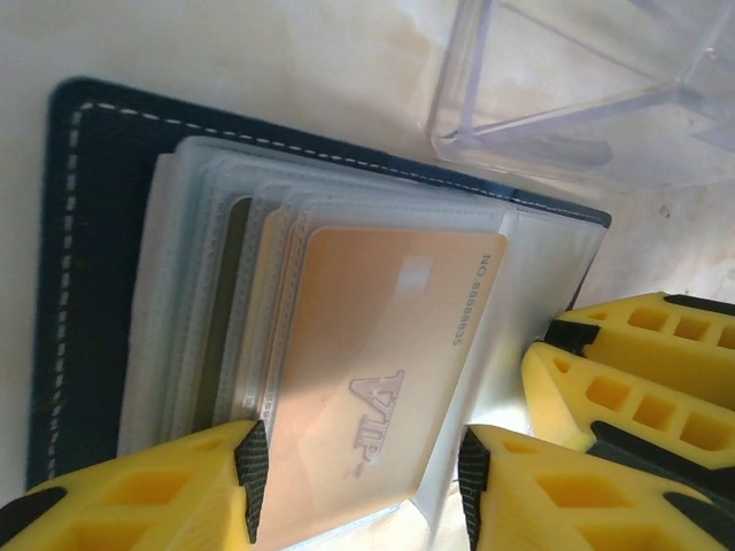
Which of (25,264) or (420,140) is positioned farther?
(420,140)

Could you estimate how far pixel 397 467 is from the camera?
124 mm

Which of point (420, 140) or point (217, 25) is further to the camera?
point (420, 140)

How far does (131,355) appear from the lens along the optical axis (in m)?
0.077

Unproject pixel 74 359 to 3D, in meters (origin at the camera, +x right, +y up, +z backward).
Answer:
(-0.047, -0.013, -0.074)

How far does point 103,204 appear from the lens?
68mm

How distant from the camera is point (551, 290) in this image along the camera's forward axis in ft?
0.500

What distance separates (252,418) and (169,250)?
0.037m

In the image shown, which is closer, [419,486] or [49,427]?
[49,427]

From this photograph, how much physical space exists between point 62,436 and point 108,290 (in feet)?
0.095

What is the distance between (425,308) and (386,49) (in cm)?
5.4

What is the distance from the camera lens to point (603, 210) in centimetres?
15.5

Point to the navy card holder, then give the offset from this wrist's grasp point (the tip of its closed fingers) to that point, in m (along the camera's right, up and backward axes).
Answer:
(103,230), offset (-0.040, 0.042, 0.025)

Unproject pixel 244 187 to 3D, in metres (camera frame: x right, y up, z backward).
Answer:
(-0.019, 0.015, -0.073)

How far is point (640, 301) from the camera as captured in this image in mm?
152

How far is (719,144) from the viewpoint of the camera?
18.3cm

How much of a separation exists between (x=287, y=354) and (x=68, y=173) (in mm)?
46

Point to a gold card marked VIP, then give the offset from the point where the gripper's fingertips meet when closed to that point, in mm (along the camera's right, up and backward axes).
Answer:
(379, 367), offset (4, 14, -8)

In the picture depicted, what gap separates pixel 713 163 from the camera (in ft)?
0.618
